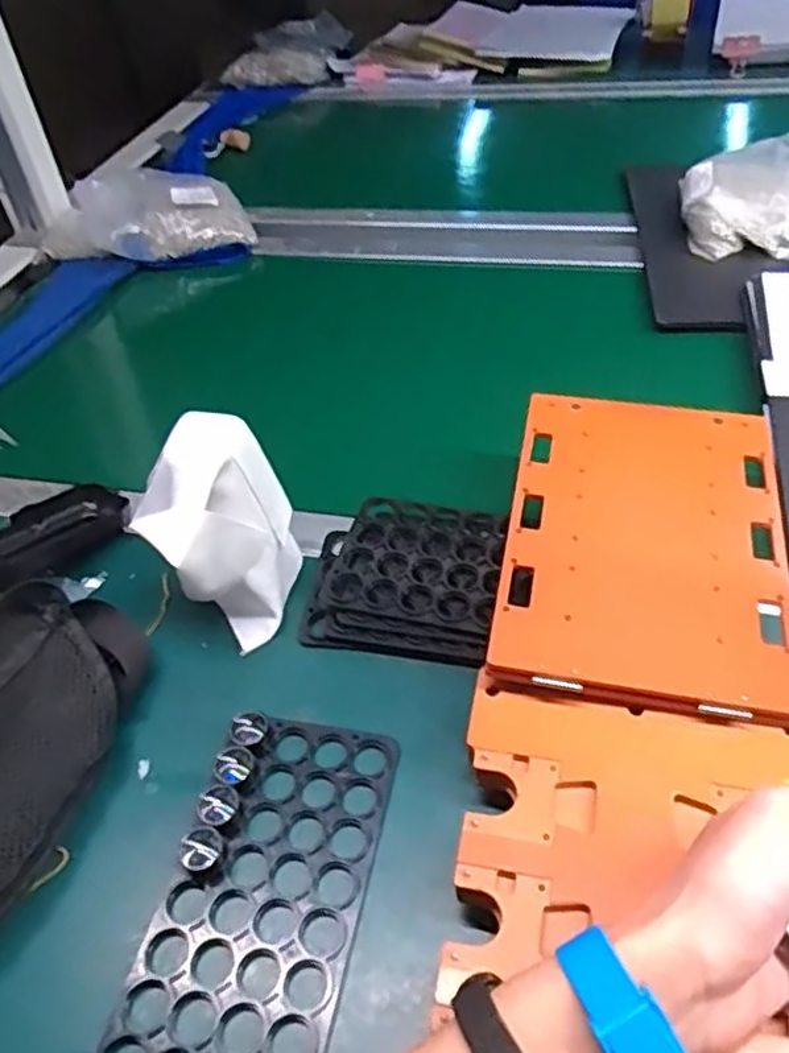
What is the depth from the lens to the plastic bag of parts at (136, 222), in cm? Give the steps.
Edge pixels: (42, 238), (257, 238)
Actual span across the line of sight ≈ 26.1 cm
Span in the image = 257 − 42 = 215 px
Focal length ≈ 800 px
Distance from the camera = focal length × actual span ÷ span in the image = 800 × 26.1 ÷ 215 = 97.1 cm
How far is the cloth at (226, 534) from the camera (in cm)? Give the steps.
Edge pixels: (161, 448), (288, 598)
Actual span across the line of sight ≈ 12.5 cm
Span in the image = √((288 − 161)² + (598 − 448)²) = 197 px
Distance from the camera = focal length × actual span ÷ span in the image = 800 × 12.5 ÷ 197 = 50.8 cm
